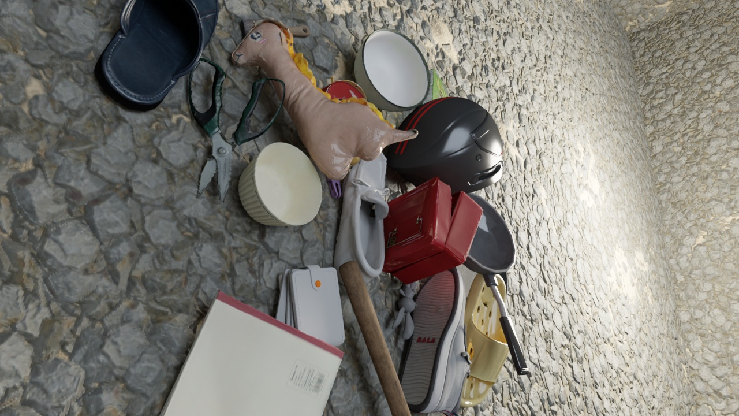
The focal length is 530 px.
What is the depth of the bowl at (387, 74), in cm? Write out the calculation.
Edge pixels: (390, 29), (390, 111)
Physical size across the view ≈ 15.1 cm
Size in pixels = 111 - 29 = 82 px
Distance from the camera = focal length × physical size / size in pixels = 530 × 15.1 / 82 = 97.6 cm
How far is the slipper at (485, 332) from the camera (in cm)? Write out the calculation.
Edge pixels: (479, 274), (473, 407)
Physical size across the view ≈ 24.7 cm
Size in pixels = √((479 - 473)² + (407 - 274)²) = 133 px
Distance from the camera = focal length × physical size / size in pixels = 530 × 24.7 / 133 = 98.4 cm
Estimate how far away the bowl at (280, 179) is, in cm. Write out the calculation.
Edge pixels: (238, 185), (321, 185)
Physical size across the view ≈ 11.5 cm
Size in pixels = 321 - 238 = 83 px
Distance from the camera = focal length × physical size / size in pixels = 530 × 11.5 / 83 = 73.4 cm
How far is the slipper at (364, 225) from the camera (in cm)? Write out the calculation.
Edge pixels: (380, 154), (366, 281)
Physical size across the view ≈ 20.7 cm
Size in pixels = √((380 - 366)² + (281 - 154)²) = 128 px
Distance from the camera = focal length × physical size / size in pixels = 530 × 20.7 / 128 = 85.7 cm
